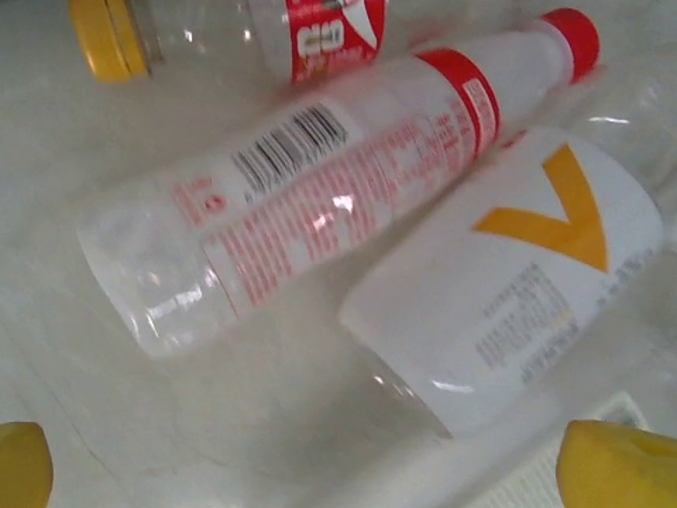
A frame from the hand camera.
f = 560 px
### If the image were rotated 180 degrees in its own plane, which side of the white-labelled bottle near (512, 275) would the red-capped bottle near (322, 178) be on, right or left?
right

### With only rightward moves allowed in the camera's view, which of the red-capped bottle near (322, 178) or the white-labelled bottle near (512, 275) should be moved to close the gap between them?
the red-capped bottle

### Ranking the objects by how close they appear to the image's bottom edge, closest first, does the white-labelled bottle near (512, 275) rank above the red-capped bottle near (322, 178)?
yes

